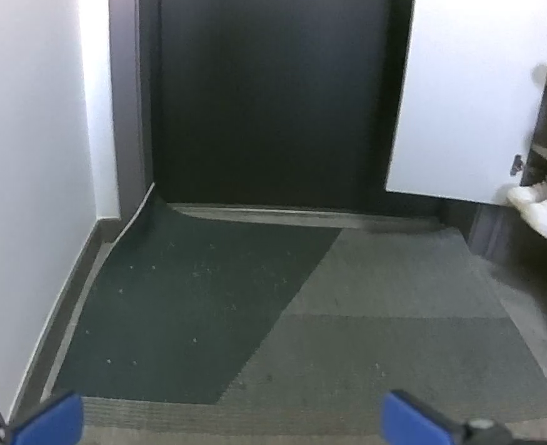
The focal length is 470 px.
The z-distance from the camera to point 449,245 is 1.27 m.
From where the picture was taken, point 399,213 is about 1.40 m away.
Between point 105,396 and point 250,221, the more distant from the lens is point 250,221.
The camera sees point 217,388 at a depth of 0.77 m.
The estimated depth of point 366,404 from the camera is 0.77 m.
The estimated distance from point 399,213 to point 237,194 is 0.50 m.
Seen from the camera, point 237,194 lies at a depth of 1.36 m.
